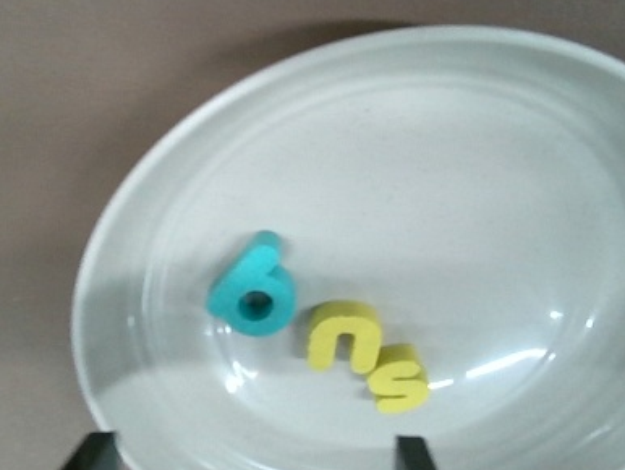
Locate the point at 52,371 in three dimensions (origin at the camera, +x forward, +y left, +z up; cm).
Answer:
(22.1, 9.2, -4.9)

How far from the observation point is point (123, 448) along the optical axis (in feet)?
0.665

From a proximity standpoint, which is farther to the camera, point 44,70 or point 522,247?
point 522,247

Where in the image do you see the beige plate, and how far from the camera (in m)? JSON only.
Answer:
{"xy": [509, 217], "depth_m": 0.191}

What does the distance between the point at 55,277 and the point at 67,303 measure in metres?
0.011

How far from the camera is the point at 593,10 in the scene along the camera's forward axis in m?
0.165

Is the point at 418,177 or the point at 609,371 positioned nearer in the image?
the point at 418,177

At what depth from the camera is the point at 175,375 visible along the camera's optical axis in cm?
21.0

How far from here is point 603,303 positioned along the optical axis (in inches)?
8.19

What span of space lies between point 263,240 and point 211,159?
3.0cm

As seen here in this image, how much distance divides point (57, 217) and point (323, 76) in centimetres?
9.3

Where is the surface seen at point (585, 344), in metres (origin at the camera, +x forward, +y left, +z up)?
(0.216, -0.094, -0.038)

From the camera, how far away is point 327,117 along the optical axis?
168mm

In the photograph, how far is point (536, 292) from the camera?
20.6 centimetres

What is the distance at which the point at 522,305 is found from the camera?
0.208m

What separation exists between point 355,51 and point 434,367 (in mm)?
123

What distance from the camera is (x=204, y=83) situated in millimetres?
169
